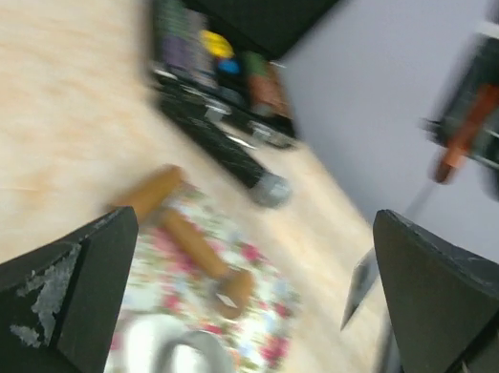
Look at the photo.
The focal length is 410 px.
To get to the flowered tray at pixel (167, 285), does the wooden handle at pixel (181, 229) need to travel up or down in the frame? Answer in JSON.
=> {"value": "down"}
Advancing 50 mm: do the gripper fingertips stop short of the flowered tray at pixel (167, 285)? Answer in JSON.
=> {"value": true}
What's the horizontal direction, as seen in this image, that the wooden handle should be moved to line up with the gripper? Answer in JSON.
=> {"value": "right"}
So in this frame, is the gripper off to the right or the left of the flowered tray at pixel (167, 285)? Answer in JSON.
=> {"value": "right"}
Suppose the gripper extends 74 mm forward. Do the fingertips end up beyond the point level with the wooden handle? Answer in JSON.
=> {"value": false}
